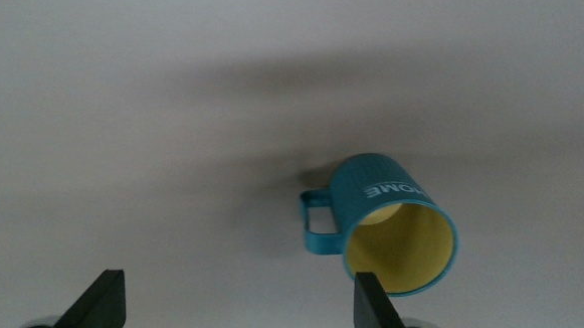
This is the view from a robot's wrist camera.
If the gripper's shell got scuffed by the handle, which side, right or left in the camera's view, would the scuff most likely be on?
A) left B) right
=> B)
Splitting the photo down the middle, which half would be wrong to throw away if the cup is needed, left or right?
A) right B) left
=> A)
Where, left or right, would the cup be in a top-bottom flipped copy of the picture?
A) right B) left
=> A)
